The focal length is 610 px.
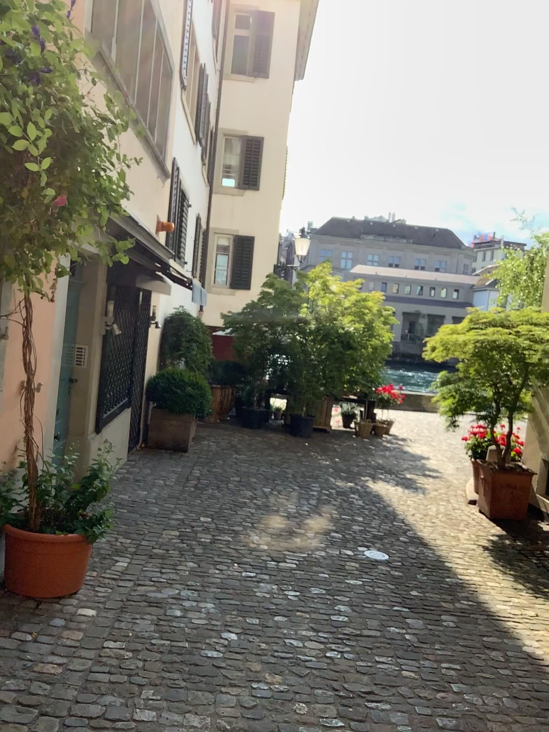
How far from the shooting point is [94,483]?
357cm

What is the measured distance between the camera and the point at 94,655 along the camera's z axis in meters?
2.74

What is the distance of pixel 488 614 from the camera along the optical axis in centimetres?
378

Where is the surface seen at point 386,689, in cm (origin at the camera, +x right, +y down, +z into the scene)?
(50, 146, 275)

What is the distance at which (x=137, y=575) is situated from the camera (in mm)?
3764

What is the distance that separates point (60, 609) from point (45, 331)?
166 cm

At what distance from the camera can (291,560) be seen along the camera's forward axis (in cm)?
443

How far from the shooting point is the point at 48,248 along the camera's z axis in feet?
8.95

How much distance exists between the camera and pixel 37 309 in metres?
3.69

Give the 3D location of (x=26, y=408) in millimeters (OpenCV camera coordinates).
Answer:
(-1471, 265, 3605)

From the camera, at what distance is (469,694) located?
2797mm

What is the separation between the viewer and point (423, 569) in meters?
4.57

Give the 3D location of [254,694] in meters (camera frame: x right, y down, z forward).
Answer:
(-0.09, 1.40, 2.58)

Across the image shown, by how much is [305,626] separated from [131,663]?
1005 millimetres
